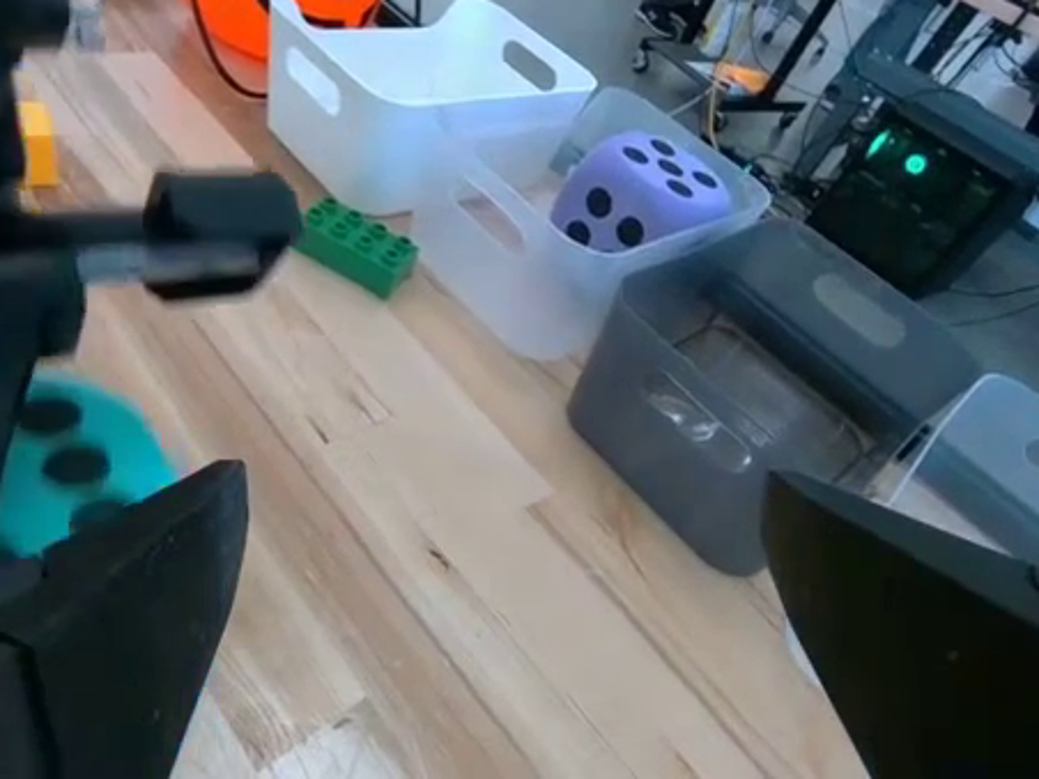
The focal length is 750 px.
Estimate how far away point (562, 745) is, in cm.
26.7
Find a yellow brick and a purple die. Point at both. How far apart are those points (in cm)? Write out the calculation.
Yellow brick: pixel (47, 155), depth ≈ 38.2 cm
Purple die: pixel (644, 191), depth ≈ 41.6 cm
Offset in the image plane ≈ 31.6 cm
Depth offset = 41.6 - 38.2 = 3.4 cm
Total distance = √(offset in the image plane² + depth offset²) = √(31.6² + 3.4²) = 31.8 cm
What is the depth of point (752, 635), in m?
0.327
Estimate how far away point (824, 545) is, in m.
0.092
